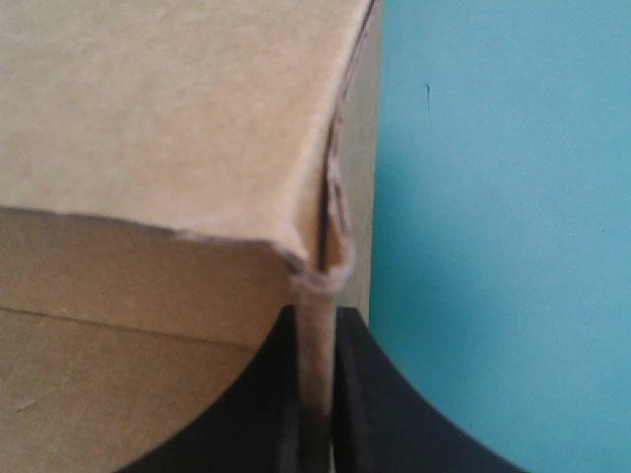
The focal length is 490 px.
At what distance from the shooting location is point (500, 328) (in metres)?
0.23

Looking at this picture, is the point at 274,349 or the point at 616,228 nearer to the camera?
the point at 274,349

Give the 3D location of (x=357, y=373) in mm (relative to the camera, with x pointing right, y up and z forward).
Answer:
(8, -29, 87)

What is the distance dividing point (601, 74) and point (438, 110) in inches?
2.82

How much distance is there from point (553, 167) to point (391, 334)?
108mm

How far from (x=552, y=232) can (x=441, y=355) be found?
0.08 metres

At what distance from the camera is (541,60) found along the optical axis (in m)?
0.23

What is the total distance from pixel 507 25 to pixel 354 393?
206mm

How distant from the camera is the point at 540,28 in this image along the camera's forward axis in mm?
225

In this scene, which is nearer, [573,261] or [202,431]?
[202,431]

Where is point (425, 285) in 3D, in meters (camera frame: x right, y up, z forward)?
(0.053, -0.034, 0.233)

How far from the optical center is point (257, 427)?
0.07 meters

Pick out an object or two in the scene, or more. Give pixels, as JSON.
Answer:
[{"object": "box", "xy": [149, 118]}]

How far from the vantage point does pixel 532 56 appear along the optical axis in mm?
226

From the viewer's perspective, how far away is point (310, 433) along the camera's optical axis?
9.2cm

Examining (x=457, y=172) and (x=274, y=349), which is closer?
(x=274, y=349)

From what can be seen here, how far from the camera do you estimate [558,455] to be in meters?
0.22

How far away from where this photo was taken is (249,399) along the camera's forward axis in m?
0.08
